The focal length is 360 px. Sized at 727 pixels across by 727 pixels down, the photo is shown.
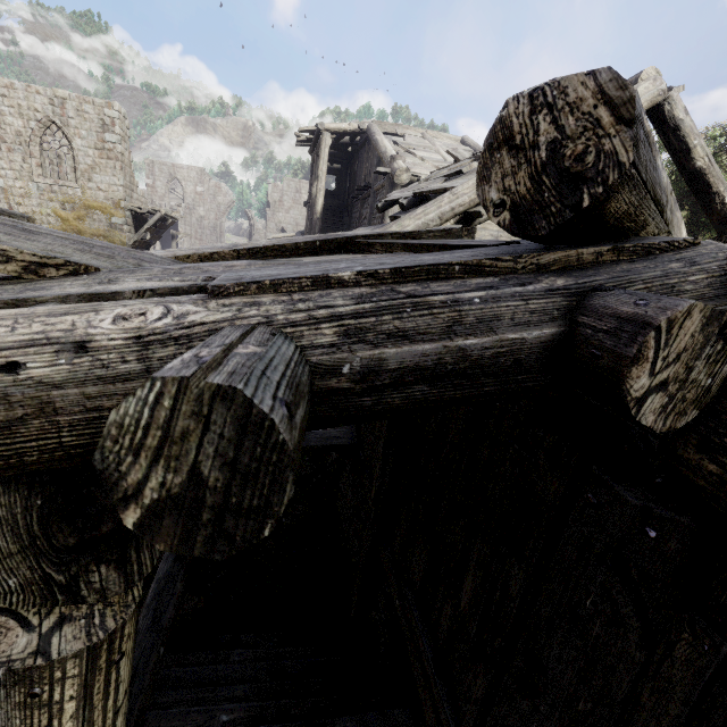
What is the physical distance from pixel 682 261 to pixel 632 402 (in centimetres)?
66

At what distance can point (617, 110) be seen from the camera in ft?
3.12

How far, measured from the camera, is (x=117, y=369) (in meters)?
0.86

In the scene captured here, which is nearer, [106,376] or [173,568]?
[106,376]

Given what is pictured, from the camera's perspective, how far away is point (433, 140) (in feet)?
53.7

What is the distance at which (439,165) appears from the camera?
1377cm

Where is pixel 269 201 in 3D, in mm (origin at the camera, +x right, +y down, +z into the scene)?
(-12286, -21222, 47656)

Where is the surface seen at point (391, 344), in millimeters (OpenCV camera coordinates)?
(74, -50, 969)

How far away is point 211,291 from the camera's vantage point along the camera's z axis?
1.02 meters

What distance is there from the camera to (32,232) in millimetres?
1841

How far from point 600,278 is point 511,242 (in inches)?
25.8

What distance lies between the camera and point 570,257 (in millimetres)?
1188

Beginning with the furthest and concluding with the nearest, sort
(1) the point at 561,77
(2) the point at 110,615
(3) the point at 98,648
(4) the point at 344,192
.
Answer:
1. (4) the point at 344,192
2. (2) the point at 110,615
3. (3) the point at 98,648
4. (1) the point at 561,77

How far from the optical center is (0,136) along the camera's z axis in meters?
18.4

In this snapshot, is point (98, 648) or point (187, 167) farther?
point (187, 167)

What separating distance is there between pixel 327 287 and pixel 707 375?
3.31ft

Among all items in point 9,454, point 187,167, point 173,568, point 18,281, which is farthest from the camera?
point 187,167

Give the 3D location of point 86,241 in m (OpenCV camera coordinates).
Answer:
(-1.54, -0.68, 2.02)

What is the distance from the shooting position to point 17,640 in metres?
1.09

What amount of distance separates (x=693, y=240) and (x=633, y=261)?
0.27 meters

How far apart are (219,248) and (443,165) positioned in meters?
13.7

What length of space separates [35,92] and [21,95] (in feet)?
2.27

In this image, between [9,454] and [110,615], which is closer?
[9,454]
